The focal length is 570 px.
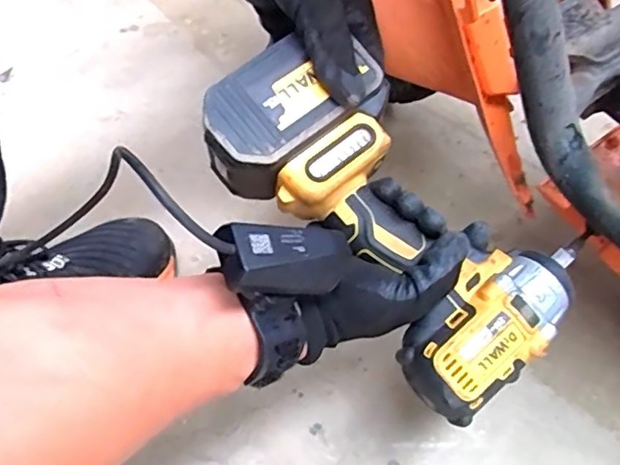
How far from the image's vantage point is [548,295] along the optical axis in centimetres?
35.3

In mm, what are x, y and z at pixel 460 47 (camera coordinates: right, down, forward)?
(105, -128, 389)

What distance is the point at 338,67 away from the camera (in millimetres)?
347

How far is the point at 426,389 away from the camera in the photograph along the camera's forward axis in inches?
13.55

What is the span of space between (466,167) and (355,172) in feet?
0.961

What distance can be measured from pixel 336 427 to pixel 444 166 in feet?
1.026

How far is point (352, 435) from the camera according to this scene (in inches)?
17.37

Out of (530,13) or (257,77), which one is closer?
(530,13)

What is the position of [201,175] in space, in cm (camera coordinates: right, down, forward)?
(-12.0, -6.4, 63.7)

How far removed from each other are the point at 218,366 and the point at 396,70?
29.0cm

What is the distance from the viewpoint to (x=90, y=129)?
0.711 m

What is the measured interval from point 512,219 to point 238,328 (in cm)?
37.2

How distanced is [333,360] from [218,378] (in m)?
0.219

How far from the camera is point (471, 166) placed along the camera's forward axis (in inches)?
24.31

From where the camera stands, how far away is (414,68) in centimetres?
43.8

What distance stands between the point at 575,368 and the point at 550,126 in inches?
8.72

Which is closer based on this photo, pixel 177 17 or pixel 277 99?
pixel 277 99

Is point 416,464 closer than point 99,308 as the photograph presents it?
No

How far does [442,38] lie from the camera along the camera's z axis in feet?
1.298

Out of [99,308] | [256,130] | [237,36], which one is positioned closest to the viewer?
[99,308]

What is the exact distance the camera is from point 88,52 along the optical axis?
2.754 feet

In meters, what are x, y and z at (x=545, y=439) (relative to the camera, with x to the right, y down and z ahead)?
(0.182, 0.160, 0.429)

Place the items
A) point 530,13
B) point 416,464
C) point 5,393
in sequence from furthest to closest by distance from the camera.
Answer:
point 416,464 → point 530,13 → point 5,393
